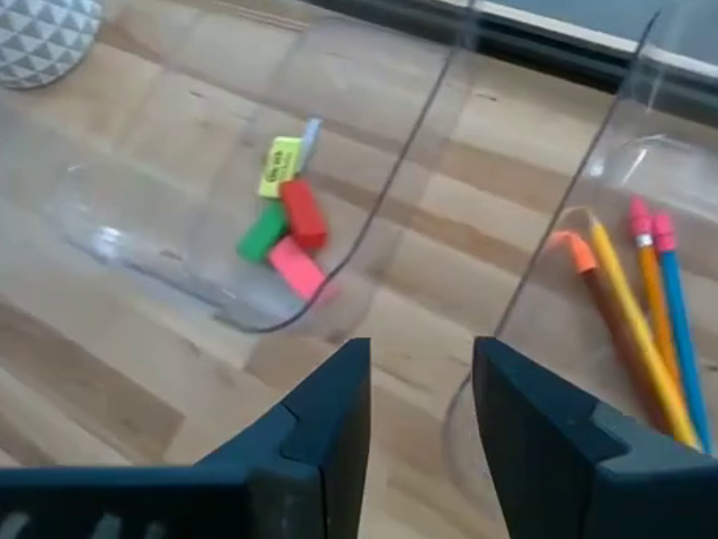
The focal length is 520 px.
1. Camera distance of the surface at <650, 444>? Round it.
Approximately 6 centimetres
2. Camera distance of the erasers at <278, 222>? Round it.
Approximately 36 centimetres
3. Camera distance of the pencils at <636, 316>? Round it.
Approximately 29 centimetres
4. Camera distance of the surface at <658, 451>? Round it.
Approximately 6 centimetres
5. Camera distance of the surface at <455, 366>? Round it.
Approximately 32 centimetres
6. Camera distance of the surface at <121, 86>? Round it.
Approximately 45 centimetres
7. depth from camera for the surface at <438, 501>
Round it.
Approximately 30 centimetres
8. Work out how far the surface at <712, 263> is from the camera's viewpoint. Round it.
Approximately 30 centimetres
